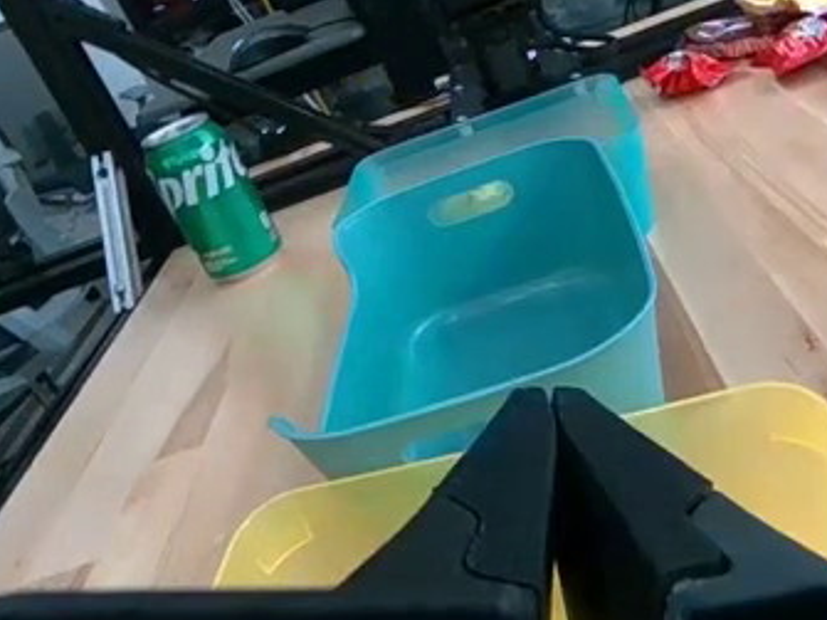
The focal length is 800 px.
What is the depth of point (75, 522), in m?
0.422
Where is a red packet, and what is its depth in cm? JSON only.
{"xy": [689, 72], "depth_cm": 62.1}
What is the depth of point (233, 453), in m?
0.427
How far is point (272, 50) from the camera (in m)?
1.146
